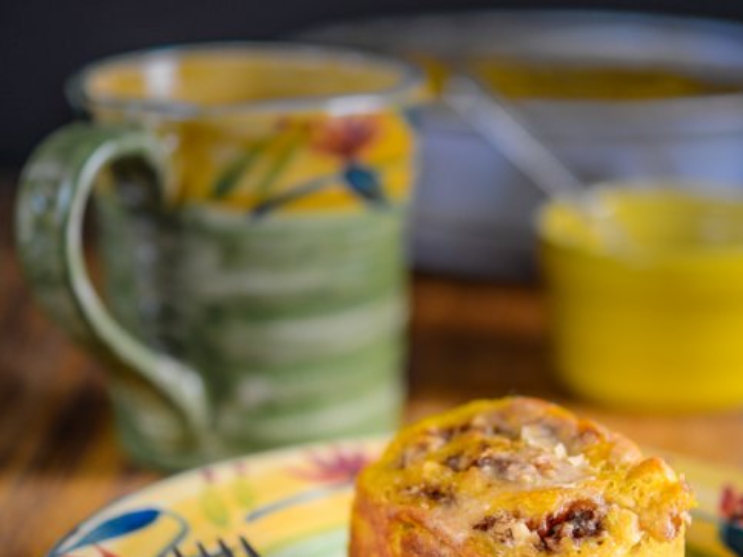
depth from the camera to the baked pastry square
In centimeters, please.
approximately 51.9 cm
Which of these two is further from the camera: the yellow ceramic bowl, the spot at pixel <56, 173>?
the yellow ceramic bowl
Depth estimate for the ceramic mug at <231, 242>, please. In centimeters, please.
approximately 67.8 cm
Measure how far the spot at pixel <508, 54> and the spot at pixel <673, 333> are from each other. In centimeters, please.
approximately 28.2 cm
